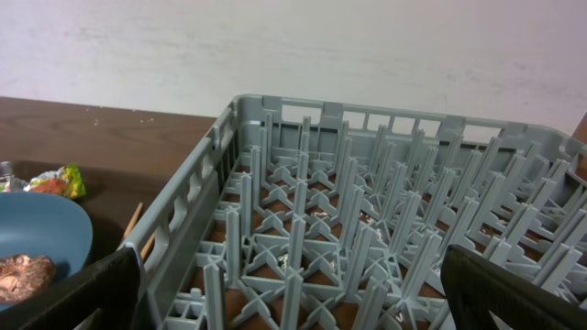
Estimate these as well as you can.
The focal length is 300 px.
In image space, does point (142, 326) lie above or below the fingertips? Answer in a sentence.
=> In the shot, point (142, 326) is below the fingertips.
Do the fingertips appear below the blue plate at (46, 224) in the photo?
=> Yes.
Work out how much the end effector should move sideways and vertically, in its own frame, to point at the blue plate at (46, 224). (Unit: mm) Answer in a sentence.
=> The gripper should go 239 mm to the left and 102 mm down.
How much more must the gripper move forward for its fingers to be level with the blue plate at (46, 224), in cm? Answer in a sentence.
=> Ignoring sideways offset, the blue plate at (46, 224) is ahead of the fingertips along the tool axis by 16.3 cm.
